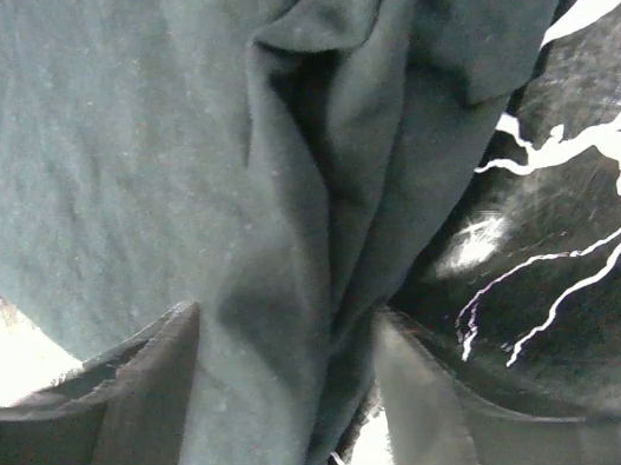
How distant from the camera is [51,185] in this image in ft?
0.68

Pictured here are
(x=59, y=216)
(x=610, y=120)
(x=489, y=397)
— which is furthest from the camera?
(x=59, y=216)

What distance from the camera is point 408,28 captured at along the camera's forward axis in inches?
3.98

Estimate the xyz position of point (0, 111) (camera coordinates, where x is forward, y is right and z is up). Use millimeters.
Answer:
(212, -147, 57)

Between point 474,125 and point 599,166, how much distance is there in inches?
1.17

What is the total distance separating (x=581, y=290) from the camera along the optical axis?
0.383 ft

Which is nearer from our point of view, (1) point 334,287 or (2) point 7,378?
(1) point 334,287

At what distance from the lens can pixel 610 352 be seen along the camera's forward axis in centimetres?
11.6

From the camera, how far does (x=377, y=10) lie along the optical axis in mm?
102

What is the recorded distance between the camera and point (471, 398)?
7.3cm

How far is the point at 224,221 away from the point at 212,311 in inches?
1.24

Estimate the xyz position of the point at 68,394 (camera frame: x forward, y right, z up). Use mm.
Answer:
(74, -41, -27)

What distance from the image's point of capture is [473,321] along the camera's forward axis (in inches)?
5.29

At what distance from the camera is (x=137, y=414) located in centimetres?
8.1

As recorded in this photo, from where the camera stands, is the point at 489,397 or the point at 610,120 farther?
the point at 610,120

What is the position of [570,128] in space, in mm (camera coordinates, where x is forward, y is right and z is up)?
(111, 61, 24)

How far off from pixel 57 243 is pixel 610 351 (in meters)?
0.22

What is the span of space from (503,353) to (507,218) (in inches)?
1.53

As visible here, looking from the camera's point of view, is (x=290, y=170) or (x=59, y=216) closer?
(x=290, y=170)

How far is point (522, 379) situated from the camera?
0.13 m

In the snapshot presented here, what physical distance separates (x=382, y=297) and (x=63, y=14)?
156 millimetres

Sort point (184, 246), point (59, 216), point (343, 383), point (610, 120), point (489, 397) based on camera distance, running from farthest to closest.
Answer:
1. point (59, 216)
2. point (184, 246)
3. point (343, 383)
4. point (610, 120)
5. point (489, 397)

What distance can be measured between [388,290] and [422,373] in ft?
0.16
